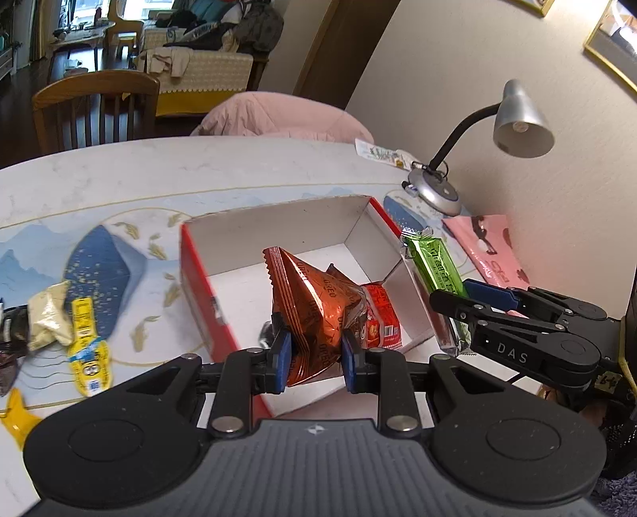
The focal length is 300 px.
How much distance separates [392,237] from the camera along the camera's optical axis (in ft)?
1.367

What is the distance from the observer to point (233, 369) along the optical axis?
0.088 meters

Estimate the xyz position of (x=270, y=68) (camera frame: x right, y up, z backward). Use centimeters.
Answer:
(-31.7, 142.0, -179.6)

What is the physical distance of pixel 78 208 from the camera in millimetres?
354

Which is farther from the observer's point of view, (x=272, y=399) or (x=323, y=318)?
(x=272, y=399)

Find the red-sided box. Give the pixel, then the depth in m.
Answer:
[199,286], 0.270 m

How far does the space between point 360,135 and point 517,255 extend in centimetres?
59.2

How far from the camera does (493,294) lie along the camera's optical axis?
0.228 meters

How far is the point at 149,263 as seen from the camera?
0.357 meters

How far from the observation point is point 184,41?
54.21 inches

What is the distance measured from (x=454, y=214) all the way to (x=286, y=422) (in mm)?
801

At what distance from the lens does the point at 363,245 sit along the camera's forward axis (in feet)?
1.550

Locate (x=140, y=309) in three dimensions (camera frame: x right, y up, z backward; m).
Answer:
(-0.211, -0.053, -0.316)

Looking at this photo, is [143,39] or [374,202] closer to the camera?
[374,202]

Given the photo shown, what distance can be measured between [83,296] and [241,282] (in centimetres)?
21.7

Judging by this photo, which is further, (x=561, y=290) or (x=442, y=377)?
(x=561, y=290)

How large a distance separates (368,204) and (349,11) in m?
2.173

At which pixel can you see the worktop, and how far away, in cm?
(159, 175), 45.8 cm

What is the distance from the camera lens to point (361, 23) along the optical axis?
177.3 cm
